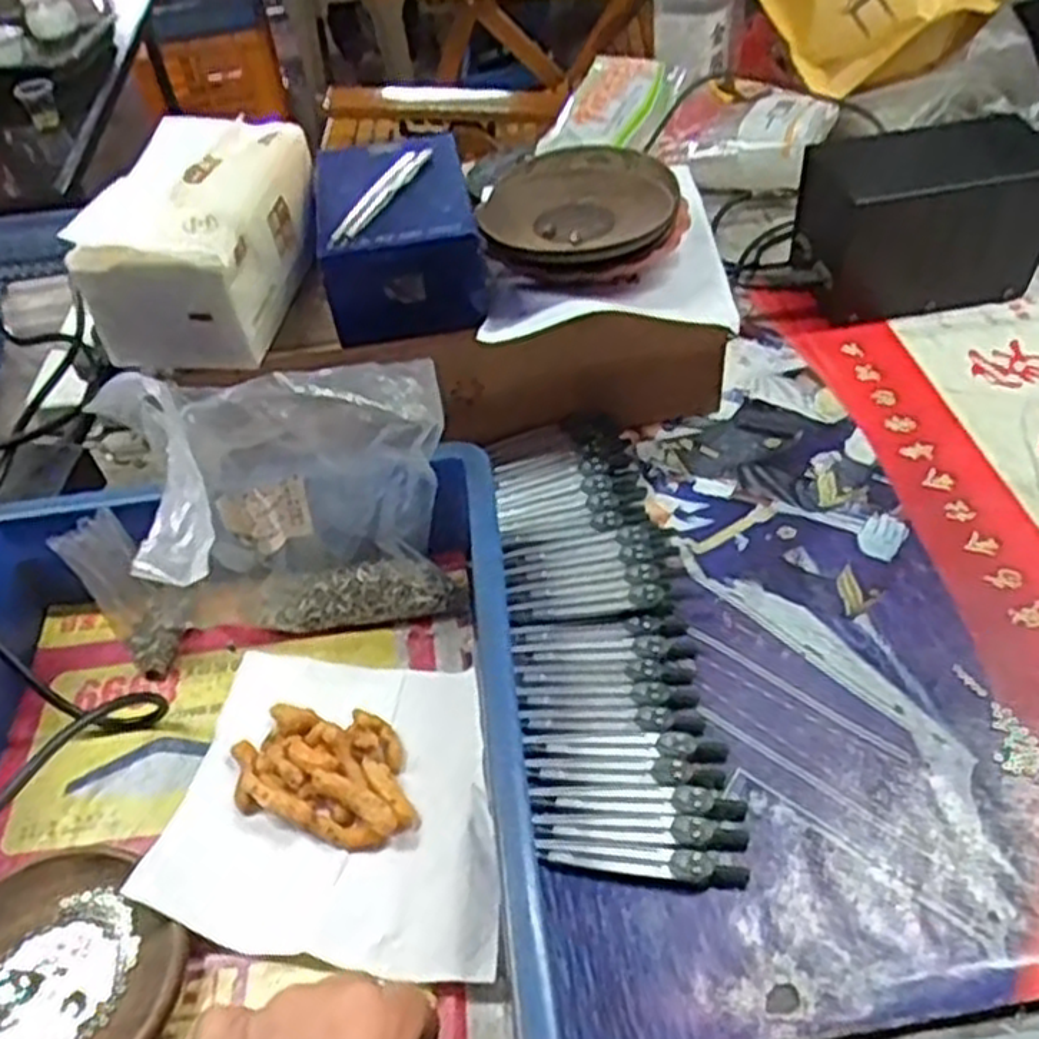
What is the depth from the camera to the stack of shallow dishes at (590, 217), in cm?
61.1
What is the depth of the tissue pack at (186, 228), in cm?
58.3
